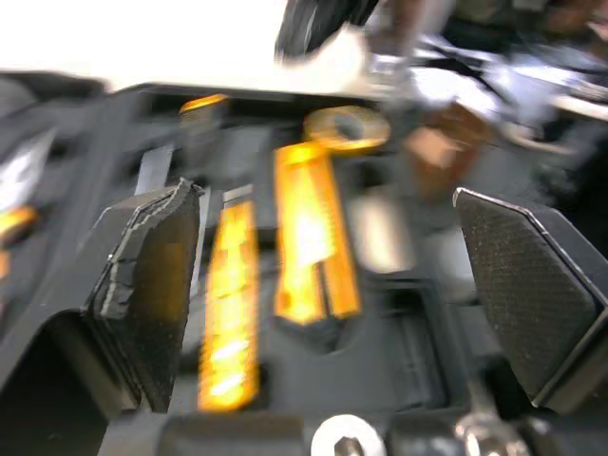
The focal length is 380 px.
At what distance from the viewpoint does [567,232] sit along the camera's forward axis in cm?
6.8

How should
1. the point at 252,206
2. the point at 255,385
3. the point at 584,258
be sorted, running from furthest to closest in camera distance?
1. the point at 252,206
2. the point at 255,385
3. the point at 584,258

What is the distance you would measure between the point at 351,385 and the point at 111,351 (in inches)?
5.34

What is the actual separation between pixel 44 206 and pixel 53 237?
0.026 meters

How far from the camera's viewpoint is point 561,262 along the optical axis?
0.208 ft

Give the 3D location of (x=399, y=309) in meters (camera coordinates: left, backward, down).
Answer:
(-0.051, -0.199, 0.044)

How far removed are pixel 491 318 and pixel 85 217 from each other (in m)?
0.197

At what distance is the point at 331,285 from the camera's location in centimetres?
20.3

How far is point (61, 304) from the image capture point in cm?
5.4

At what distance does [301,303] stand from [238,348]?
0.129 feet

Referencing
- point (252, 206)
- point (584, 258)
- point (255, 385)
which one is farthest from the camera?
point (252, 206)

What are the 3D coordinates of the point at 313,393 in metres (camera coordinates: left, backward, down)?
(-0.004, -0.167, 0.075)

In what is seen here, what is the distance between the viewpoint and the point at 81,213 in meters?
0.200

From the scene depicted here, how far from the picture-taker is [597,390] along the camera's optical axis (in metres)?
0.058

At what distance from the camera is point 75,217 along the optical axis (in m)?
0.198

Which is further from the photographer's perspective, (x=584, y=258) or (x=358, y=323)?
(x=358, y=323)

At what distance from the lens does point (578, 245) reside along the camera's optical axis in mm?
65

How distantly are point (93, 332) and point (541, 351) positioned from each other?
0.253 ft

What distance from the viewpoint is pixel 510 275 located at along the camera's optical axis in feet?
0.253

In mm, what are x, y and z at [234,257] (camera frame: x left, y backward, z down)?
(38, -205, 17)

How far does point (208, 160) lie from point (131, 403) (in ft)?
0.662

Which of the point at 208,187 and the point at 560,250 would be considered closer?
the point at 560,250

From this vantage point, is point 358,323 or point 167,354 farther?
point 358,323
